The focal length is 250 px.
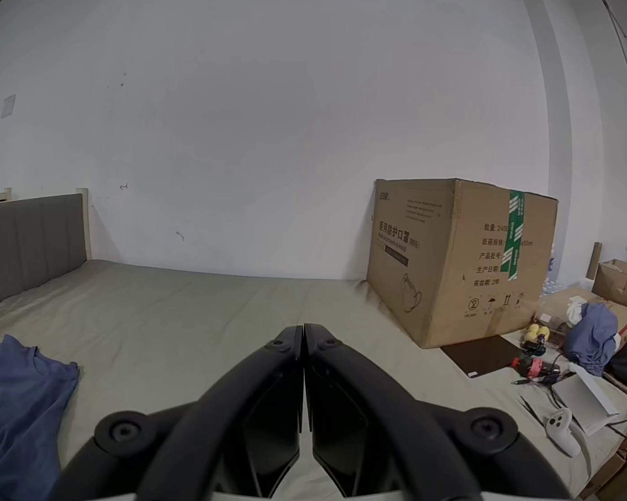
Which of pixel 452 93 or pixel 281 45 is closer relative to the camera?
pixel 281 45

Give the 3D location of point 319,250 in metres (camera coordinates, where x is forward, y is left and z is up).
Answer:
(1.217, -0.031, -0.003)

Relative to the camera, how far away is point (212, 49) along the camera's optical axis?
0.89 meters

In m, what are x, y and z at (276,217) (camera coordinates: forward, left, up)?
(1.151, 0.172, 0.150)

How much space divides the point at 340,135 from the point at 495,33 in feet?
4.70

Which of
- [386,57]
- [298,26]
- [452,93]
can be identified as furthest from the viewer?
[452,93]

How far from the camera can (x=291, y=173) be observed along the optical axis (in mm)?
1107

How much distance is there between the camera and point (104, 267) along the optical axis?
3.234 ft

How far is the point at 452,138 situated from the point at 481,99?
1.186 feet

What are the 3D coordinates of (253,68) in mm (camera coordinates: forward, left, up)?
(949, 279, 840)

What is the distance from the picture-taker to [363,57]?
3.236ft

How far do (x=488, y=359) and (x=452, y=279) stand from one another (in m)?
0.29

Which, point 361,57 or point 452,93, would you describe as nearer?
point 361,57

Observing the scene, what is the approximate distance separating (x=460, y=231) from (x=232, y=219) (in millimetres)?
931

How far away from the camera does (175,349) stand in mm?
581

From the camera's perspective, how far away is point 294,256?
3.966ft

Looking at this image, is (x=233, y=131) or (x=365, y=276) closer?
(x=233, y=131)

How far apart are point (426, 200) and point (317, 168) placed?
0.56 meters

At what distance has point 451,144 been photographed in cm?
115.3

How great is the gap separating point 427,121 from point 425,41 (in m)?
0.49

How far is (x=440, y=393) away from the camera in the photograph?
1.638 ft

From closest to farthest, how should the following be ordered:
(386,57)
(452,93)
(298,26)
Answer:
(298,26) < (386,57) < (452,93)

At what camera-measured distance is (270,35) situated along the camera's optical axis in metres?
0.91
